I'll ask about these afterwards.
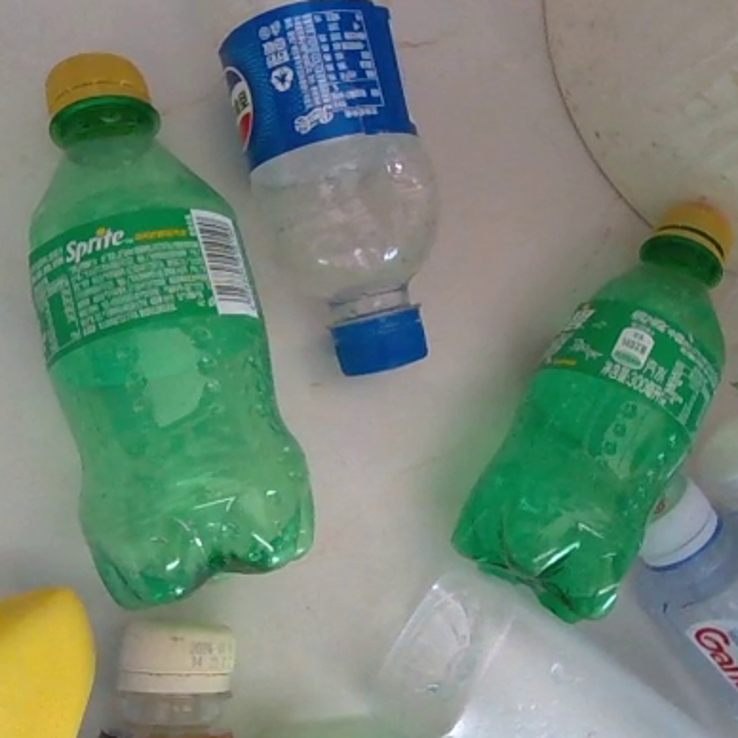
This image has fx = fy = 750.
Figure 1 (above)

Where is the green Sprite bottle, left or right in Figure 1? left
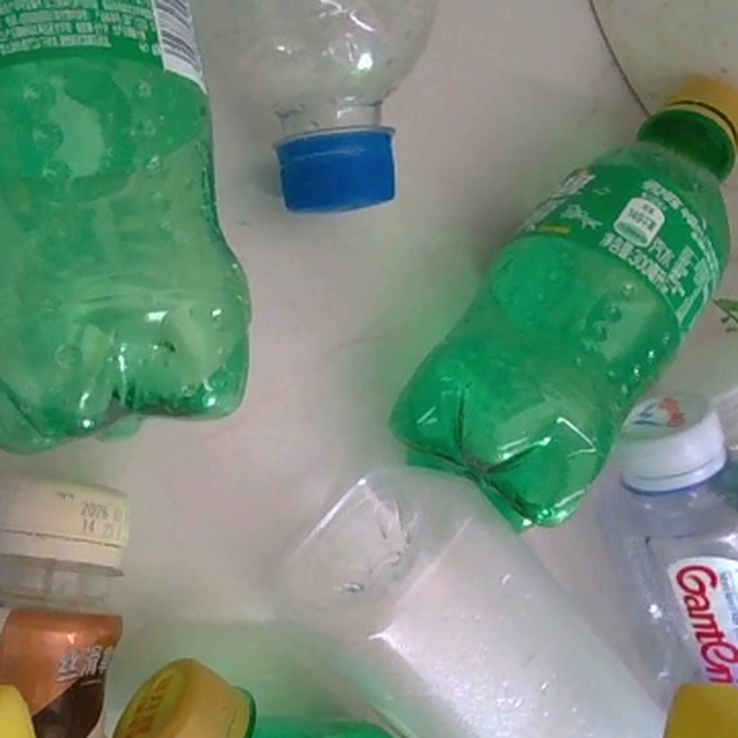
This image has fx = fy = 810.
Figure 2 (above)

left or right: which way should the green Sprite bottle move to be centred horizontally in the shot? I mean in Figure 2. left
